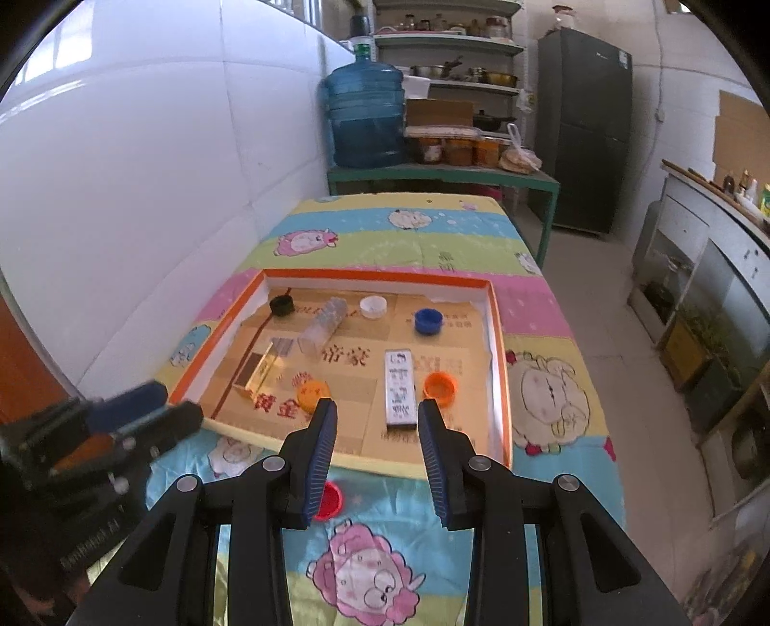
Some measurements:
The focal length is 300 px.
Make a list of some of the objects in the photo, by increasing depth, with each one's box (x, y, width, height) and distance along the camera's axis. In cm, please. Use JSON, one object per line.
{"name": "red bottle cap", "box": [313, 481, 31, 41], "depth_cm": 18.9}
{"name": "orange bottle cap", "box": [297, 379, 34, 35], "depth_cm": 25.0}
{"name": "orange bottle cap", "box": [423, 371, 35, 37], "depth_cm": 25.8}
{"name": "clear plastic bottle", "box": [297, 297, 50, 63], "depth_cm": 28.4}
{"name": "blue bottle cap", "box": [414, 308, 29, 27], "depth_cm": 31.4}
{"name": "white bottle cap", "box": [359, 295, 28, 24], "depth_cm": 33.7}
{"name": "black bottle cap", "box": [269, 295, 26, 22], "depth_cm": 35.1}
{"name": "blue water jug", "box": [324, 57, 82, 111], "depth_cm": 77.8}
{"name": "green metal table", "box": [327, 164, 233, 103], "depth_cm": 80.7}

